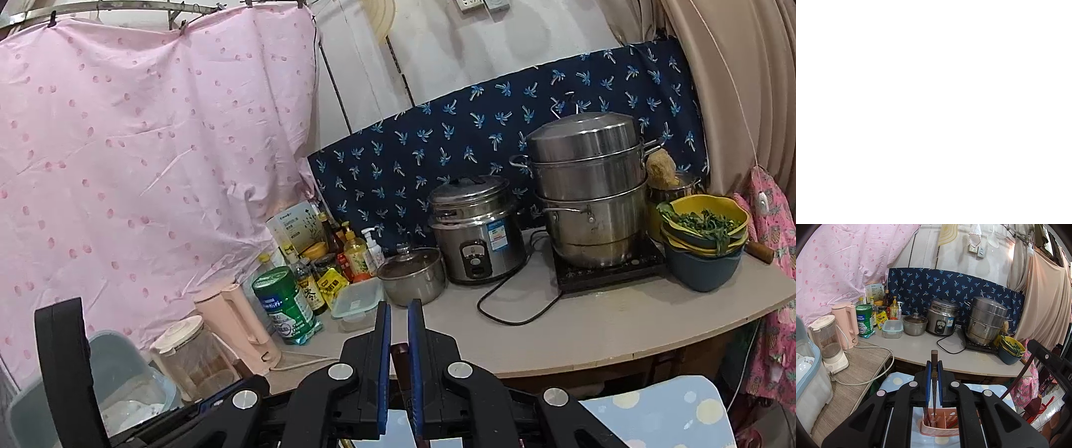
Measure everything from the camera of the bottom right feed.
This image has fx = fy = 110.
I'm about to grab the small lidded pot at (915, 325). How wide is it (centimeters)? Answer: The small lidded pot at (915, 325): about 17.4 cm.
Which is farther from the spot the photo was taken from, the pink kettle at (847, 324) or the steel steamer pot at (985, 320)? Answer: the steel steamer pot
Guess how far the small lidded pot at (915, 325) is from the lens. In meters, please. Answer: Somewhere near 0.728 m.
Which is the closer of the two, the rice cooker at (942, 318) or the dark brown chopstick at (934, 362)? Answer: The dark brown chopstick is closest.
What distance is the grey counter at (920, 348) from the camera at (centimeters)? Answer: About 65.5 cm from the camera.
